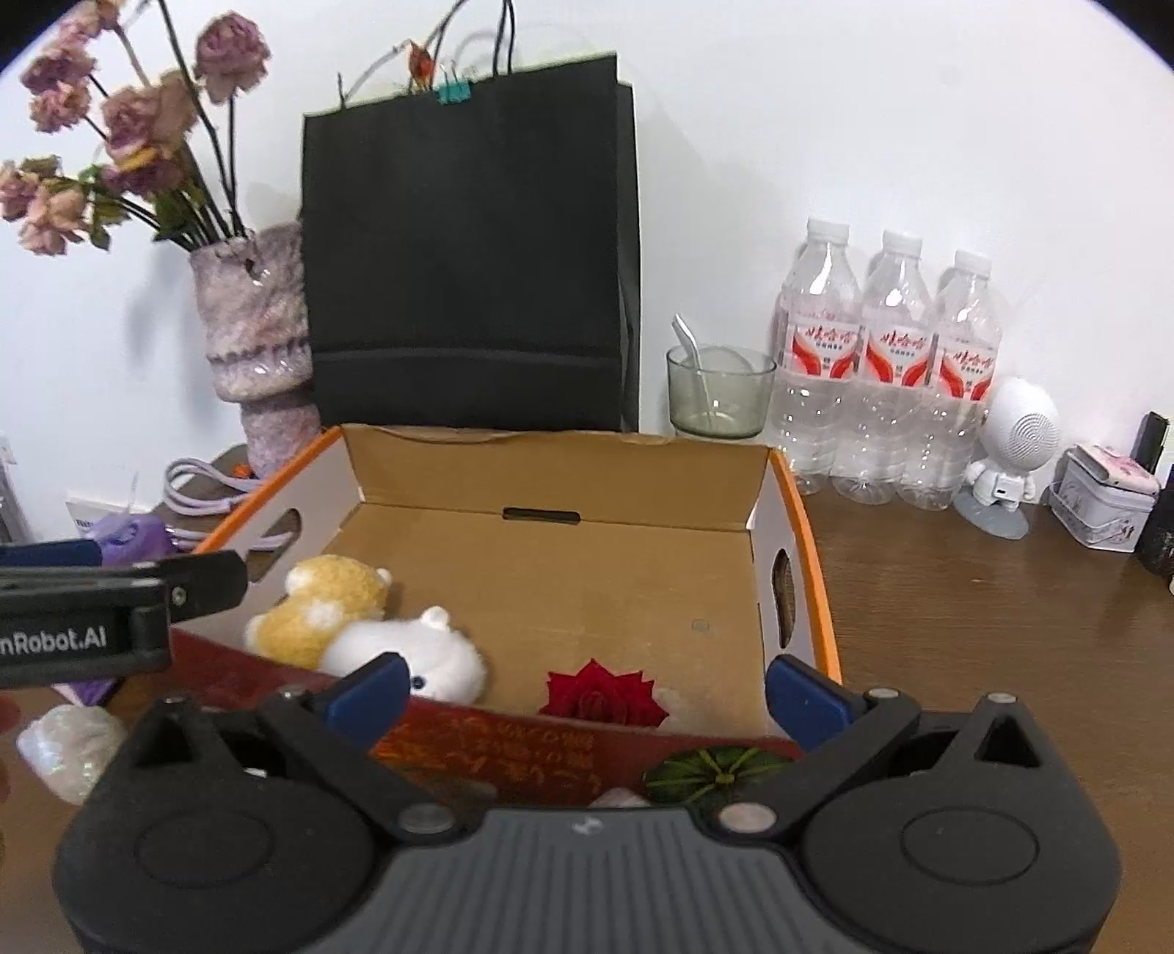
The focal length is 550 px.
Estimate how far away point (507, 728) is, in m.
0.185
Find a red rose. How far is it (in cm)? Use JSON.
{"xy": [601, 694], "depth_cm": 25.4}
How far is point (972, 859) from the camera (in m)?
0.040
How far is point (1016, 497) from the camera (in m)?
0.380
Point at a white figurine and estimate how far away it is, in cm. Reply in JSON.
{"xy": [1016, 448], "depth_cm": 34.9}
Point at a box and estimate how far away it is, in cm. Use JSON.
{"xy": [808, 544], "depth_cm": 25.7}
